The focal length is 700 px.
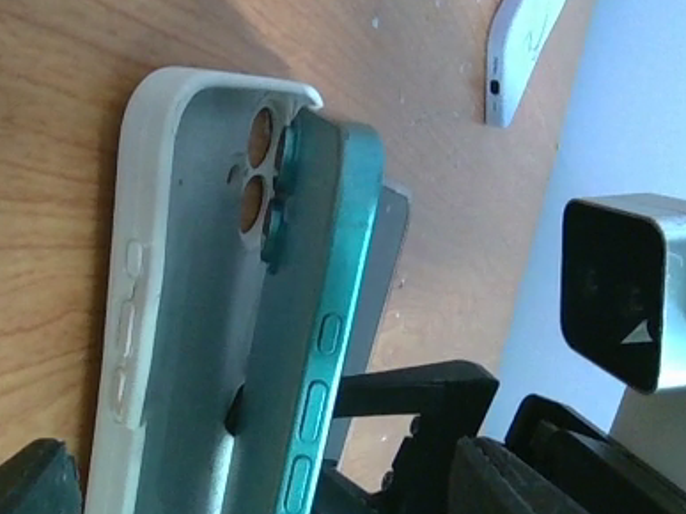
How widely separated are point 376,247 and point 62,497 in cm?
18.4

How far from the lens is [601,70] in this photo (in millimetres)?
827

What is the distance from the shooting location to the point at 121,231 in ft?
0.422

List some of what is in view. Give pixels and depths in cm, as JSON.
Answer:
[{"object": "teal phone", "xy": [321, 332], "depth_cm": 11.5}]

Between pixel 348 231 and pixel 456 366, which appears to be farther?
pixel 456 366

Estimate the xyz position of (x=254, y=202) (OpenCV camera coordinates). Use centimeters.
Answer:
(-2.3, -1.4, 18.1)

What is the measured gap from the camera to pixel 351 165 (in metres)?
0.111

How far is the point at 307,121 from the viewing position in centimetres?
14.2

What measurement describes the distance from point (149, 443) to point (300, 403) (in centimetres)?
6.2

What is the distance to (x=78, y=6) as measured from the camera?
11.2 cm

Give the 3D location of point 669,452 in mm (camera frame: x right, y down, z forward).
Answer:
(82, 49, 188)

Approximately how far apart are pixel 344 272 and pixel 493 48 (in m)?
0.308

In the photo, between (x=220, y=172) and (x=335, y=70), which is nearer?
(x=220, y=172)

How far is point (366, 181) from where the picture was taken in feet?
0.369

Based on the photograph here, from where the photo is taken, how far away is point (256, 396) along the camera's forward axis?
16.2 cm

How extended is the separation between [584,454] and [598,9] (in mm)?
770

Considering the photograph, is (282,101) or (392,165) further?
(392,165)

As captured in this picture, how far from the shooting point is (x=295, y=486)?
12.2 centimetres
